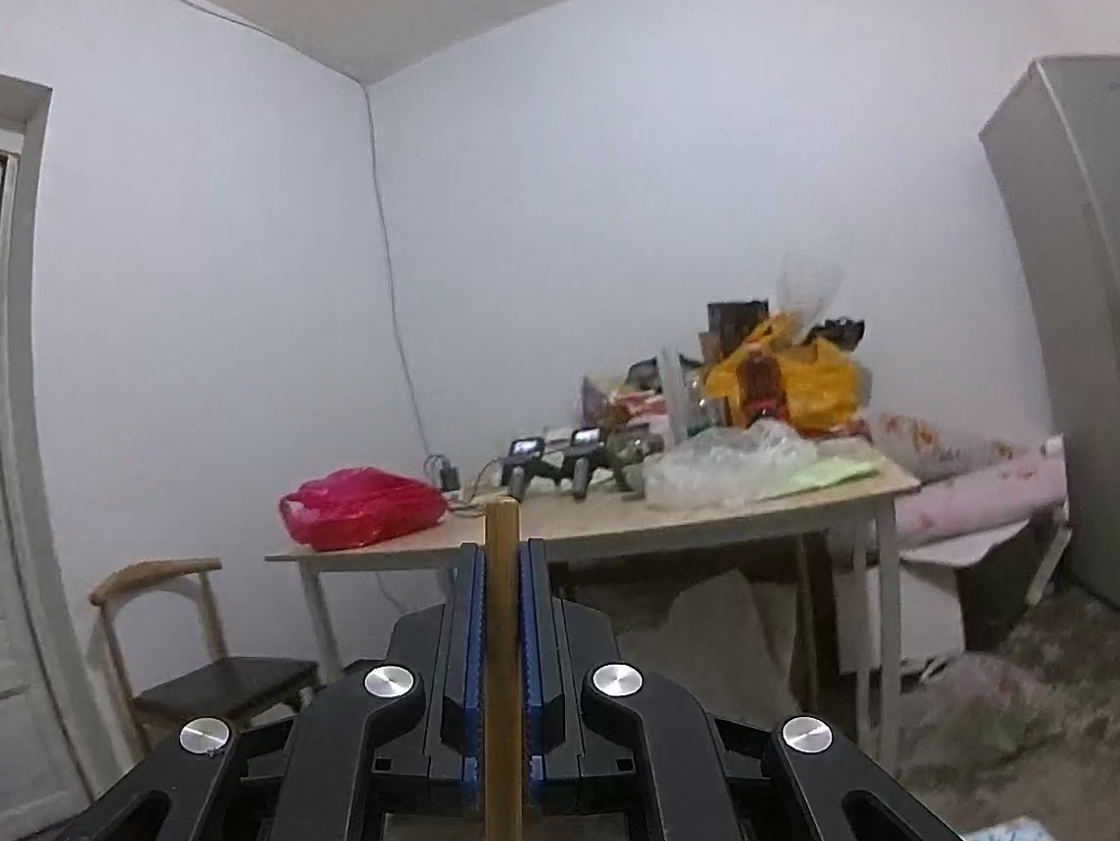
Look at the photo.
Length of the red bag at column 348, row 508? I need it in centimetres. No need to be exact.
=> 31
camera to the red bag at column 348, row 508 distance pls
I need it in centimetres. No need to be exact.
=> 112
